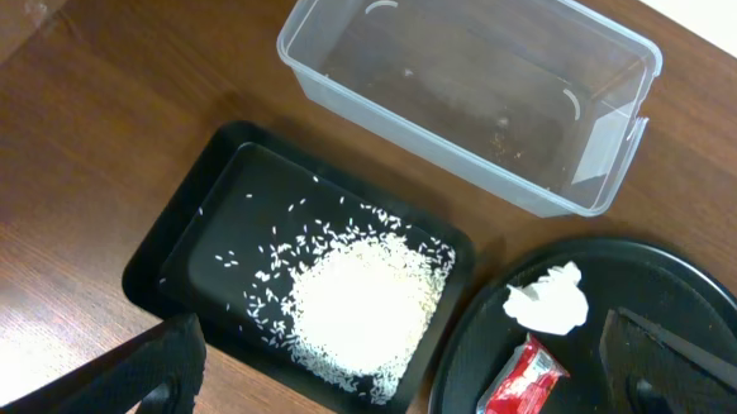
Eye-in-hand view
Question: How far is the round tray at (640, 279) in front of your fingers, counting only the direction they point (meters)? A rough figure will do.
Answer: 0.28 meters

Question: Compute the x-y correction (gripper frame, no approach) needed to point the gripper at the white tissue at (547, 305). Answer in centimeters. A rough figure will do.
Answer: right 13 centimeters; down 19 centimeters

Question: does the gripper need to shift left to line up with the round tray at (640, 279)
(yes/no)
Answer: no

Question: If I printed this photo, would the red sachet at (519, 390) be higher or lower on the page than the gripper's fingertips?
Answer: lower

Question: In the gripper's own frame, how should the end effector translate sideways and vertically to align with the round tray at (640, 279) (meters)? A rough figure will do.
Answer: right 0.25 meters; down 0.20 meters

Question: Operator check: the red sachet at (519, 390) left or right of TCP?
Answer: right

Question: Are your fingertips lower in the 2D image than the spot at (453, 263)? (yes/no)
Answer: yes

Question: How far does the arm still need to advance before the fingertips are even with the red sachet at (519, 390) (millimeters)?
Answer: 190 millimeters

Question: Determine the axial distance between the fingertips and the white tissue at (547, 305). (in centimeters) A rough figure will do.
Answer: 22 centimeters

